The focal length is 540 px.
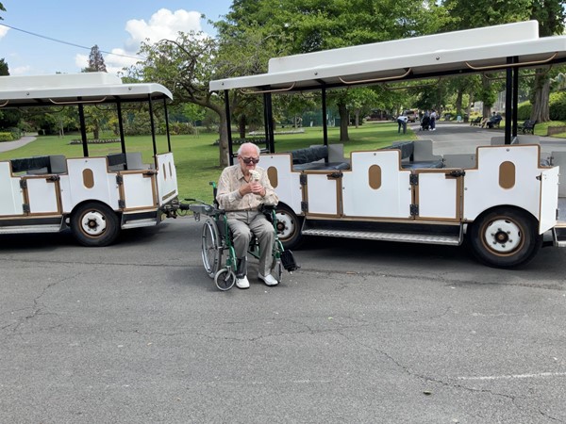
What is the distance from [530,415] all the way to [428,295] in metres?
2.26

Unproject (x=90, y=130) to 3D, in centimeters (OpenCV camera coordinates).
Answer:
(-1385, -586, 3888)

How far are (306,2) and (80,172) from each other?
20255 millimetres

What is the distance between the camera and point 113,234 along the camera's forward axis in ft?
27.0

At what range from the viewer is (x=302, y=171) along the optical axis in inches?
286

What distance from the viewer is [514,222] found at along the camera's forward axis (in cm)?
599

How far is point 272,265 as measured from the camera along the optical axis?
236 inches

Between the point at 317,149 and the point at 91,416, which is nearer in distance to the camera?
the point at 91,416

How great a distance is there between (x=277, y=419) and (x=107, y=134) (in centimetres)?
4392

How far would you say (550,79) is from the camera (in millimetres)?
31688

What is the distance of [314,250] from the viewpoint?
755 cm

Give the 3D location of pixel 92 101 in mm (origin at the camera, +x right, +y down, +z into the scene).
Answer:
(-3210, -1872, 9141)

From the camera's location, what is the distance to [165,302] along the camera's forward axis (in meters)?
5.51

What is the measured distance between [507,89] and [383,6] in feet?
61.5

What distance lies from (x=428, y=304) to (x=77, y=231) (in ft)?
18.0

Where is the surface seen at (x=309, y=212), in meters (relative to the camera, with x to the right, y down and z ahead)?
(0.36, 0.01, 7.21)

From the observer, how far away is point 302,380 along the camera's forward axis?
377 centimetres

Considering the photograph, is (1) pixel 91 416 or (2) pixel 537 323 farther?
(2) pixel 537 323

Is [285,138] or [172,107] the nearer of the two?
[172,107]

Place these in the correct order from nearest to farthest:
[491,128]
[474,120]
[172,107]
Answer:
[172,107]
[491,128]
[474,120]

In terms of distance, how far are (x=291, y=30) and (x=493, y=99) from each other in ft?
49.8

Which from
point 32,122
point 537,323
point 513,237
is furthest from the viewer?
point 32,122

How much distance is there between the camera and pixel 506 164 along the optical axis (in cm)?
589
